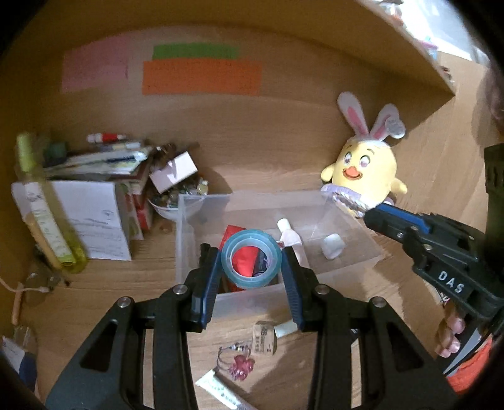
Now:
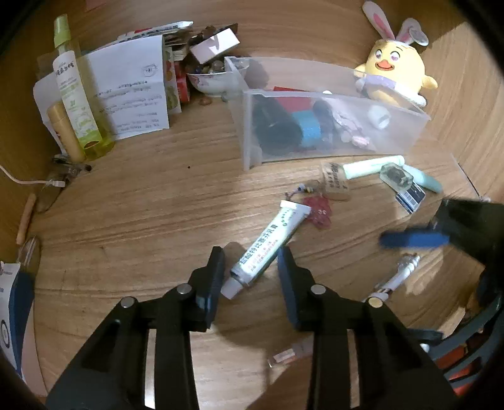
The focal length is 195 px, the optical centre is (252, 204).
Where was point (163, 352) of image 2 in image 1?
on the gripper
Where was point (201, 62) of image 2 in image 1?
[159, 191]
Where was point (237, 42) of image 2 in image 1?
[194, 168]
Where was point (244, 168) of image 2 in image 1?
hidden
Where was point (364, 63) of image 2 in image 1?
[334, 164]
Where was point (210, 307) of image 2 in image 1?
on the gripper
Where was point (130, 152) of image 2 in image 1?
[100, 280]
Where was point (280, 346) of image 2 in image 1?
out of view
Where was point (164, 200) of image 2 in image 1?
hidden
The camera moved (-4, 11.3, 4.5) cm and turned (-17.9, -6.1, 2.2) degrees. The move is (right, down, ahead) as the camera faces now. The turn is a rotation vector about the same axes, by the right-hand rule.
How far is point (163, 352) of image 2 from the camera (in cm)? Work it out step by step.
Match in image 1: it moves with the camera, so can't triangulate
Depth: about 4.4 cm
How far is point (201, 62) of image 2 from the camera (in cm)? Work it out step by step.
Match in image 1: (159, 191)
Lens distortion: too large to triangulate
Depth: about 23.0 cm
